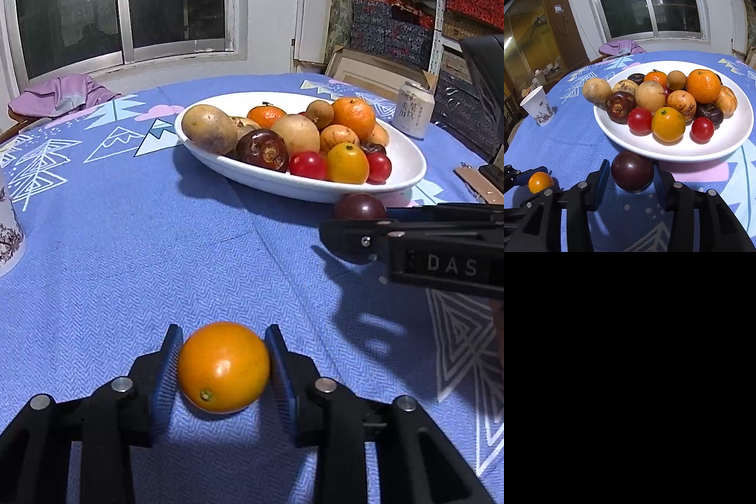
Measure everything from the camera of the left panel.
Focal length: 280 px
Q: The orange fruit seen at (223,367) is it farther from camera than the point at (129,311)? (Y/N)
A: N
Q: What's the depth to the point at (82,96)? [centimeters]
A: 71.6cm
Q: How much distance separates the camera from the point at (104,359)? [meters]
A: 0.117m
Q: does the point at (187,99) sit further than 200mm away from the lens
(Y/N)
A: Y
